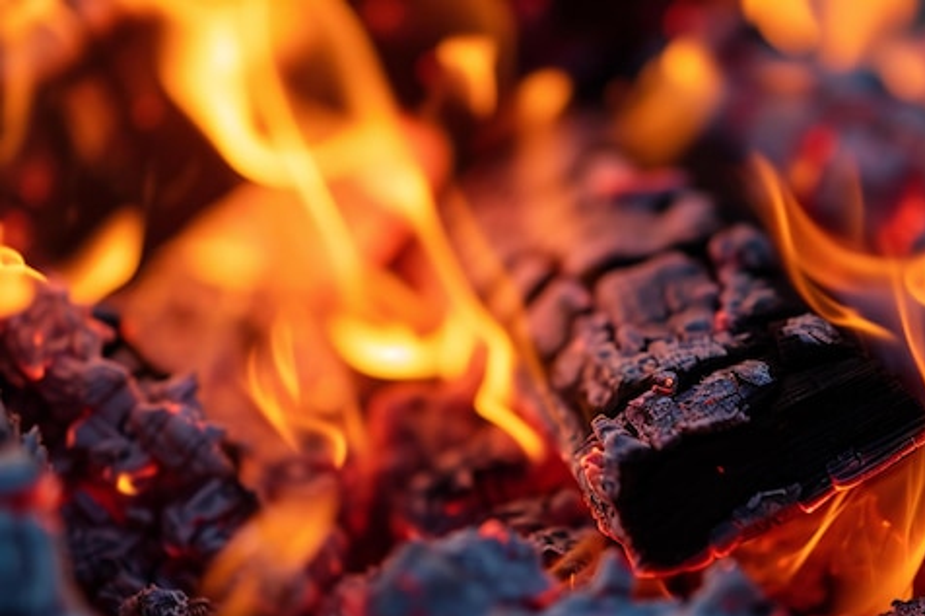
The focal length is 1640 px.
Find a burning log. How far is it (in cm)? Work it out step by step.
Location: (685, 360)
Edge pixels: (502, 166), (813, 500)
Apparent size = √((813 - 502)² + (500 - 166)²) = 456 px
Physical size ≈ 13.0 cm
Distance from the camera = focal length × physical size / apparent size = 1640 × 13.0 / 456 = 46.8 cm
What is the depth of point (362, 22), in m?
0.645
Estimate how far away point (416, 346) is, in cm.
58.9
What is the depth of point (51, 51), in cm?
56.0
